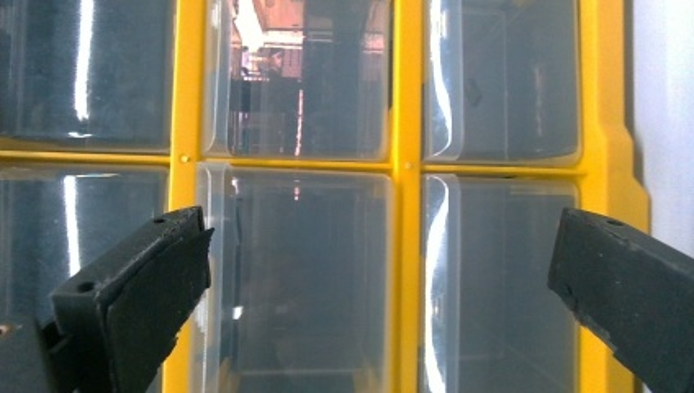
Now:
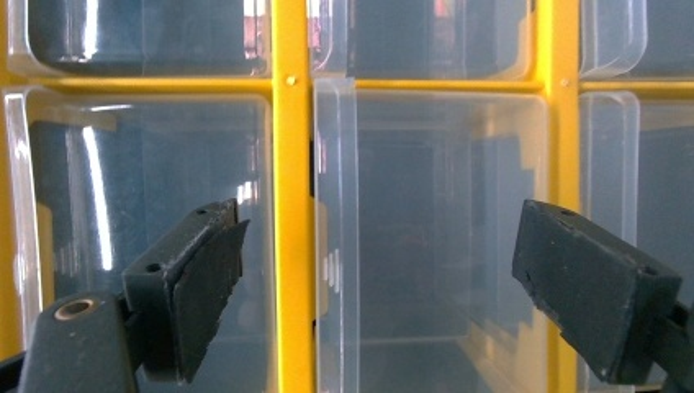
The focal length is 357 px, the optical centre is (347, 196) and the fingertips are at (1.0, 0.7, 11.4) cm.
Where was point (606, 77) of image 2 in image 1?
[444, 161]
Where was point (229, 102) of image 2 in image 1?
[136, 173]
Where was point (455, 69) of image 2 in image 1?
[324, 151]
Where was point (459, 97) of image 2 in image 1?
[323, 174]
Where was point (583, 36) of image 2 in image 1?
[424, 131]
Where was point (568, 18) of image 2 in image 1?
[412, 116]
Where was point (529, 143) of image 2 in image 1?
[380, 212]
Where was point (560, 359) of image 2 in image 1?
[402, 392]
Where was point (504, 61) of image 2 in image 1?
[367, 145]
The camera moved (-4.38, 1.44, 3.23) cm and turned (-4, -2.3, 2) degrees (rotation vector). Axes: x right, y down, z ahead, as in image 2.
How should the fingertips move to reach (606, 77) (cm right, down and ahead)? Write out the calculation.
Same point in image 1: (444, 161)
Lens distortion: small
Without the rotation = (444, 161) rotated by (4, 2.3, -2) degrees = (459, 131)
Disparity in x = 459 - 606 = -147 px
Pixels from centre = 459 - 347 = 112 px
Depth = (focal length × move right - pixels from centre × move ahead) / disparity = (357 × (-4.38) - 112 × 3.23) / (-147) = (-1563.66 - 361.76) / (-147) = -1925.42 / (-147) = 13.1 cm
Right of the camera = (x - centre x) × depth / focal length = (606 - 347) × 13.1 / 357 = 9.5 cm
Down from the camera = (y - centre y) × depth / focal length = (77 - 196) × 13.1 / 357 = -4.4 cm
Offset = (right, down, depth) - fingertips = (9.5, -4.4, 13.1) - (1.0, 0.7, 11.4) = (8.5, -5.1, 1.7) cm
Would closing now pinch that exact spot? no
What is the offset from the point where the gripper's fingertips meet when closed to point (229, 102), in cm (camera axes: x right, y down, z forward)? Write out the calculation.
Same point in image 1: (136, 173)
Lens distortion: small
Without the rotation = (136, 173) rotated by (4, 2.3, -2) degrees = (153, 156)
Disparity in x = 153 - 229 = -76 px
Pixels from centre = 153 - 347 = -194 px
Depth = (focal length × move right - pixels from centre × move ahead) / disparity = (357 × (-4.38) - (-194) × 3.23) / (-76) = (-1563.66 - (-626.62)) / (-76) = -937.04 / (-76) = 12.3 cm
Right of the camera = (x - centre x) × depth / focal length = (229 - 347) × 12.3 / 357 = -4.1 cm
Down from the camera = (y - centre y) × depth / focal length = (102 - 196) × 12.3 / 357 = -3.2 cm
Offset = (right, down, depth) - fingertips = (-4.1, -3.2, 12.3) - (1.0, 0.7, 11.4) = (-5.1, -3.9, 0.9) cm
Would closing now pinch that exact spot? no
